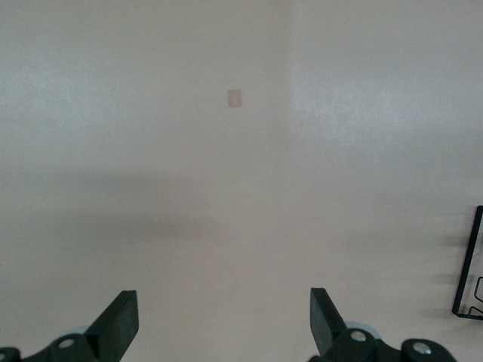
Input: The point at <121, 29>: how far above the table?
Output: about 0.0 cm
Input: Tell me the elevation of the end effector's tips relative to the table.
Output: about 38.4 cm
